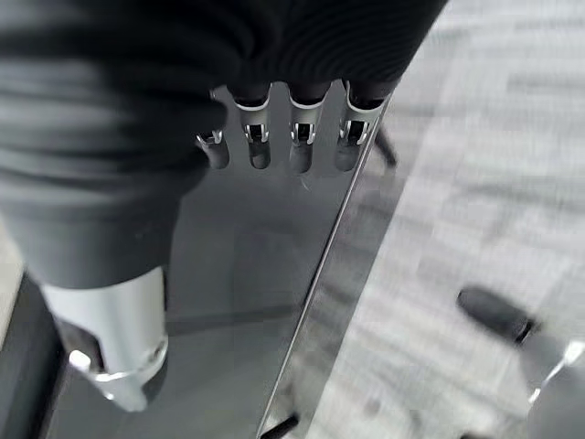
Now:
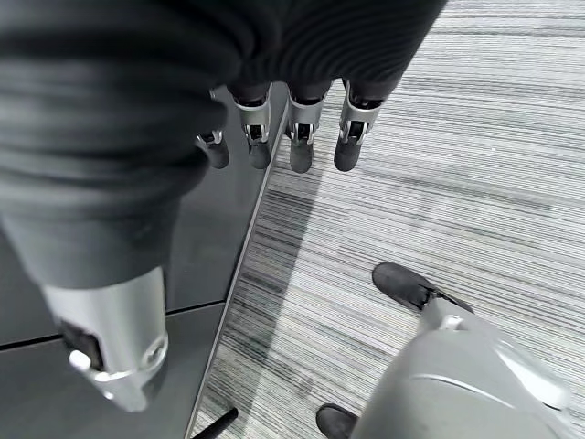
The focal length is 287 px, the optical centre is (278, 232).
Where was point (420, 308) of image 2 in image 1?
[515, 344]
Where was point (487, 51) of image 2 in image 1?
out of view
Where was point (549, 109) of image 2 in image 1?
out of view
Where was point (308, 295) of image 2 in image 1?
[379, 314]
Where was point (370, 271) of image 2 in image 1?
[455, 294]
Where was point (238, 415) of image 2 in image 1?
[298, 423]
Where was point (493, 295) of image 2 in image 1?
out of view
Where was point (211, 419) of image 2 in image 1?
[271, 422]
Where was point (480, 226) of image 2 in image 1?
out of view
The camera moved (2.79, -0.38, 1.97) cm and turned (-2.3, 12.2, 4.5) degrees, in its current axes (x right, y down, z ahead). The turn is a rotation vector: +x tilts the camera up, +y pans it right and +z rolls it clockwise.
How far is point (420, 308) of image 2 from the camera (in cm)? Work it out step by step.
Same point in image 1: (515, 344)
Lens distortion: small
With the camera's turn undone = (515, 344) rotated by (2.3, -12.2, -4.5) degrees = (430, 303)
Shift in x = 430 - 420 = 10 px
Pixels from centre = 430 - 278 = 152 px
Depth = (focal length · move right - pixels from centre · move ahead) / shift = (287 · 2.79 - 152 · 1.97) / 10 = (800.73 - 299.44) / 10 = 501.29 / 10 = 50.1 cm
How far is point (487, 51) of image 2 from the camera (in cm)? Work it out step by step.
Same point in image 1: out of view, so can't triangulate
Depth ≈ 54.7 cm
